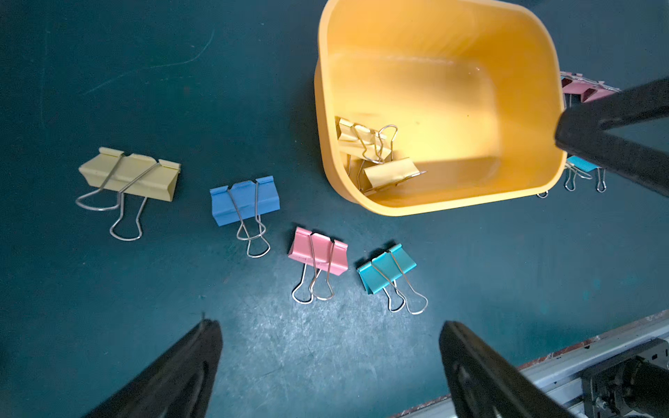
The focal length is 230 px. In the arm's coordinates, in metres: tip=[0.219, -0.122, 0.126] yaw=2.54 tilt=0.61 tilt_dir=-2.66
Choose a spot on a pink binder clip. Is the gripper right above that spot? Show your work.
Pink binder clip: pixel (314, 250)
Spot straight below the gripper: (289, 271)
Offset right in the picture ≈ 0.019 m
Offset up in the picture ≈ 0.018 m
Picture right, in the arm's axes = (cos(yaw), sin(yaw)) = (cos(2.54), sin(2.54)) = (-0.824, 0.566)
Picture up, in the arm's axes = (-sin(yaw), cos(yaw)) = (-0.566, -0.824)
Move = offset right × picture right + offset up × picture up = 0.019 × (-0.824, 0.566) + 0.018 × (-0.566, -0.824) = (-0.026, -0.004) m
Goal = tip + move = (0.219, -0.122) + (-0.026, -0.004) = (0.193, -0.126) m
Distance to move = √((-0.026)² + (-0.004)²) = 0.026 m
Lined up (within 0.02 m)? 0.026 ≥ 0.02, so no
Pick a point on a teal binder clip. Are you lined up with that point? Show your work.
Teal binder clip: pixel (379, 272)
Spot straight below the gripper: (289, 271)
Offset right in the picture ≈ 0.083 m
Offset up in the picture ≈ -0.005 m
Picture right, in the arm's axes = (cos(yaw), sin(yaw)) = (cos(2.54), sin(2.54)) = (-0.824, 0.566)
Picture up, in the arm's axes = (-sin(yaw), cos(yaw)) = (-0.566, -0.824)
Move = offset right × picture right + offset up × picture up = 0.083 × (-0.824, 0.566) + (-0.005) × (-0.566, -0.824) = (-0.066, 0.051) m
Goal = tip + move = (0.219, -0.122) + (-0.066, 0.051) = (0.153, -0.071) m
Distance to move = √((-0.066)² + 0.051²) = 0.083 m
Lined up (within 0.02 m)? 0.083 ≥ 0.02, so no
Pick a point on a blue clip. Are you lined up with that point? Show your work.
Blue clip: pixel (242, 190)
Spot straight below the gripper: (289, 271)
Offset right in the picture ≈ -0.040 m
Offset up in the picture ≈ 0.065 m
Picture right, in the arm's axes = (cos(yaw), sin(yaw)) = (cos(2.54), sin(2.54)) = (-0.824, 0.566)
Picture up, in the arm's axes = (-sin(yaw), cos(yaw)) = (-0.566, -0.824)
Move = offset right × picture right + offset up × picture up = -0.040 × (-0.824, 0.566) + 0.065 × (-0.566, -0.824) = (-0.004, -0.076) m
Goal = tip + move = (0.219, -0.122) + (-0.004, -0.076) = (0.215, -0.198) m
Distance to move = √((-0.004)² + (-0.076)²) = 0.076 m
Lined up (within 0.02 m)? 0.076 ≥ 0.02, so no
